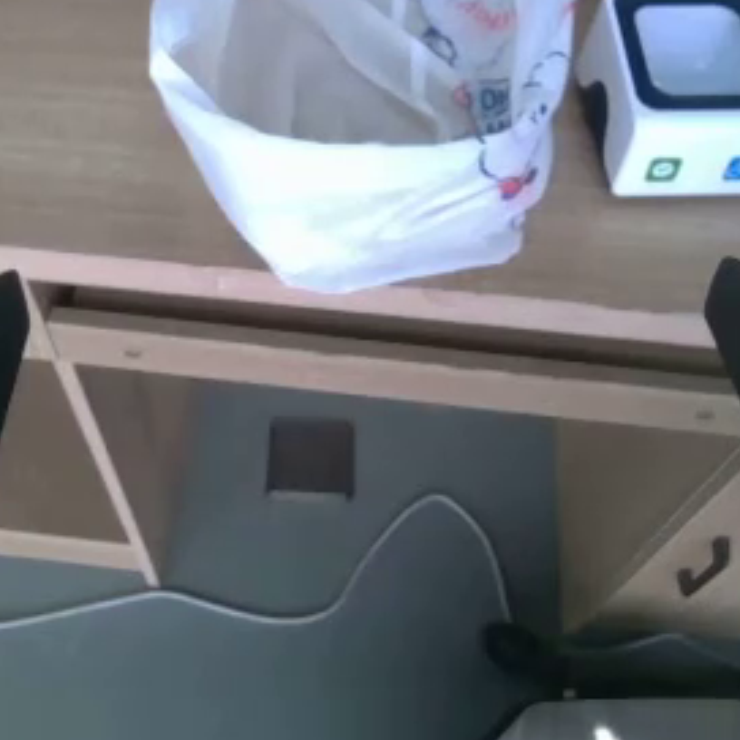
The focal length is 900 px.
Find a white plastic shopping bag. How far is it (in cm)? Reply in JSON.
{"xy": [363, 61], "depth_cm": 55.7}
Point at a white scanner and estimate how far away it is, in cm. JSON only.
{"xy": [695, 80], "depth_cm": 48.3}
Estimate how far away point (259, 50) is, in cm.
54.4
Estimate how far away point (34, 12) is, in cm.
59.2
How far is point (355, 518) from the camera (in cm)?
112.9
